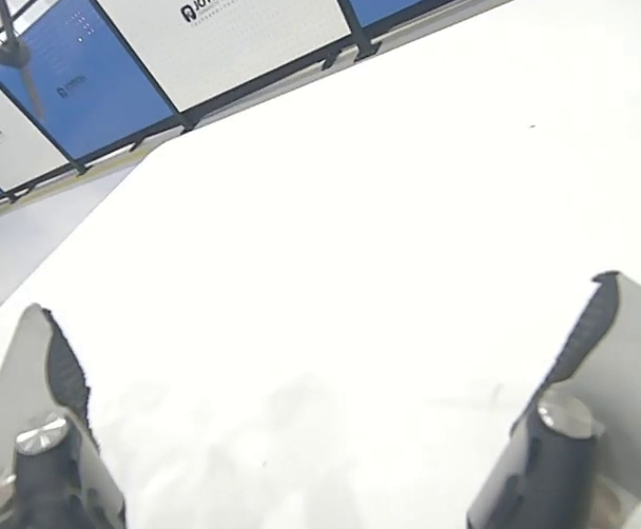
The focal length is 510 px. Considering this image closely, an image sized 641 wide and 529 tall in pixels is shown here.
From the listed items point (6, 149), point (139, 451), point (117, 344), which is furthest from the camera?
point (6, 149)

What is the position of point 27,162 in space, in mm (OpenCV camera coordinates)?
(-2395, -841, 3881)

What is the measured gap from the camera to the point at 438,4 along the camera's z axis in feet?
7.586

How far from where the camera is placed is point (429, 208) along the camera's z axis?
0.916 ft

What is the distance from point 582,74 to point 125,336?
35.2 cm

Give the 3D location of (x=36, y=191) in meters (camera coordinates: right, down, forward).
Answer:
(-2.440, -0.636, 4.066)

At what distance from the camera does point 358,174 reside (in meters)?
0.345

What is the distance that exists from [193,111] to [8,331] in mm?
2920

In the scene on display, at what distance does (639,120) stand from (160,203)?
0.430 m

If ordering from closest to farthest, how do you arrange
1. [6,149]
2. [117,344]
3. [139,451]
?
[139,451] < [117,344] < [6,149]

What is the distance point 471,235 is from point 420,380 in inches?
3.45

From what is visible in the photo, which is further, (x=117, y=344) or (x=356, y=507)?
(x=117, y=344)

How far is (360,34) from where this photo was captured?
250.4cm

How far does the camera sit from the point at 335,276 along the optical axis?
275 millimetres

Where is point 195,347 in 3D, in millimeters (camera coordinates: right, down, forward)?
(-76, 52, 294)

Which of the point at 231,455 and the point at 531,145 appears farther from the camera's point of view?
the point at 531,145

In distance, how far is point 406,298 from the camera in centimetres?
23.4

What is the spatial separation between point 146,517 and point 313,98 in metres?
0.426

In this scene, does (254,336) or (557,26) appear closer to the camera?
(254,336)

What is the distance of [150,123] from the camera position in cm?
328.4

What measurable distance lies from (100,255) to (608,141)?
453 mm

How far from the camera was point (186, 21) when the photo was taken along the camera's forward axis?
8.790ft

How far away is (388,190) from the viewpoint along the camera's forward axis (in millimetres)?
314
